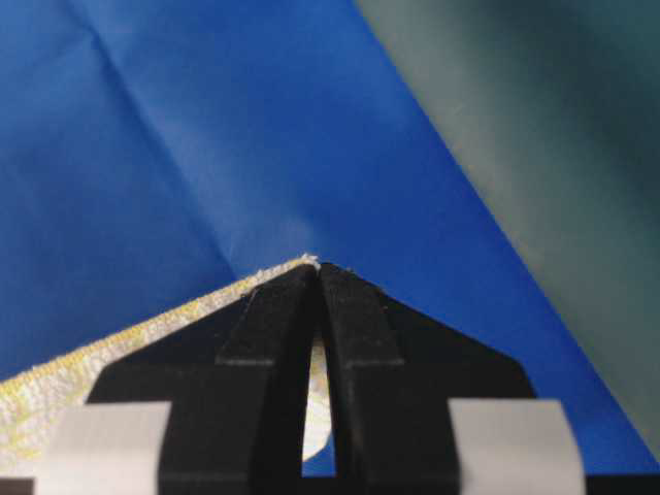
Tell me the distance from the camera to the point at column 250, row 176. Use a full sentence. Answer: The point at column 250, row 176 is at a depth of 335 mm.
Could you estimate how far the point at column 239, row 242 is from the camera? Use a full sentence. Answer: Looking through the camera, the point at column 239, row 242 is about 322 mm away.
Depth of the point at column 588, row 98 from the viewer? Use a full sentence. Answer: The range from the camera to the point at column 588, row 98 is 333 mm.
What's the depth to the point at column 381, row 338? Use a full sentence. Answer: Along the camera's viewing axis, the point at column 381, row 338 is 97 mm out.
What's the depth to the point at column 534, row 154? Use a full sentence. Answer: Seen from the camera, the point at column 534, row 154 lies at a depth of 327 mm.
